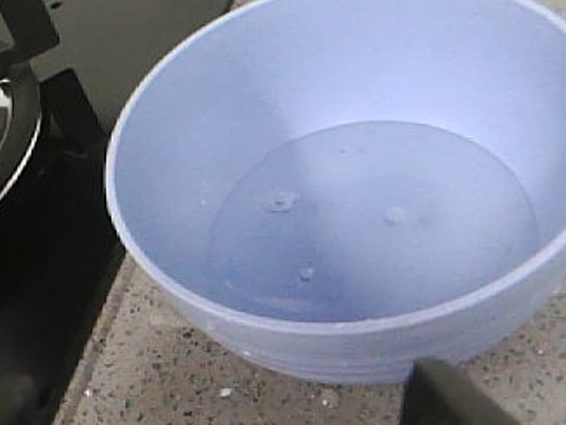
what's the real distance the spot at (124, 337) to the spot at (166, 65)

around 0.099 meters

Camera distance of the spot at (197, 211)?

around 0.302 meters

If I'm looking through this camera, how far away is the spot at (343, 385)?

around 0.278 meters

How far from the spot at (246, 410) is the spot at (230, 117)?

around 0.105 meters

Which is at a greater distance from the camera, the spot at (230, 117) or the spot at (159, 248)?

the spot at (230, 117)

Guess how far the spot at (166, 65) is from the lens.

around 0.287 meters

